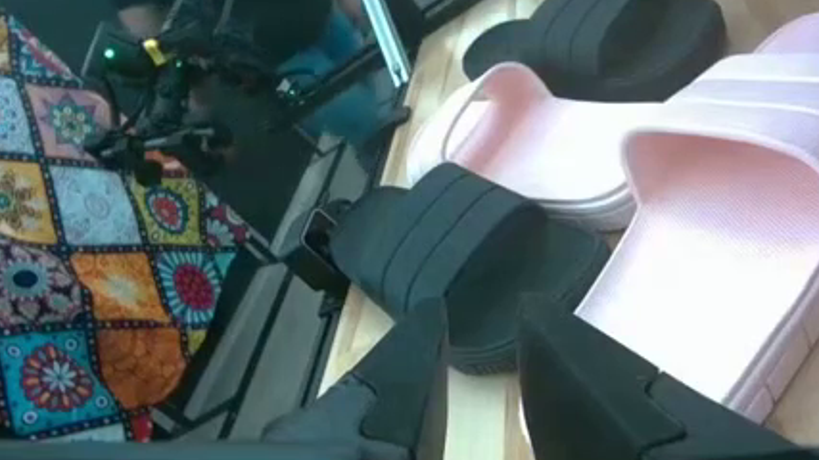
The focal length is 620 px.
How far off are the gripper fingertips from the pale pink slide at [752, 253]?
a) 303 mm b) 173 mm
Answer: b
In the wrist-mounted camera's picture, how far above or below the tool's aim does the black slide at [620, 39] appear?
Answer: 17 mm up
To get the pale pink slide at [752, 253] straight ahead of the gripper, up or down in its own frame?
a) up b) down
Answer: b
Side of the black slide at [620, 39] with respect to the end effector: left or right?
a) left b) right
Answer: b
